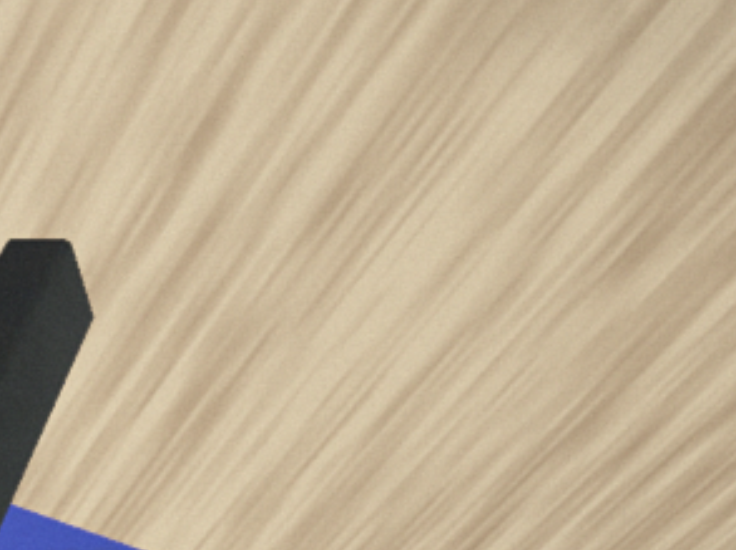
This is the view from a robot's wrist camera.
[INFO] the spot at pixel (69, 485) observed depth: 13.3 in
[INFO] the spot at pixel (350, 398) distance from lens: 12.2 in
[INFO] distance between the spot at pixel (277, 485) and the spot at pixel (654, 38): 7.1 in
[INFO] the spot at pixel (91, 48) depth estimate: 9.6 in
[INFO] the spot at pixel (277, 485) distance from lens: 13.1 in
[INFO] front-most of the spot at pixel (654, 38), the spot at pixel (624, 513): the spot at pixel (654, 38)
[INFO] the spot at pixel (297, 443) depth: 12.7 in
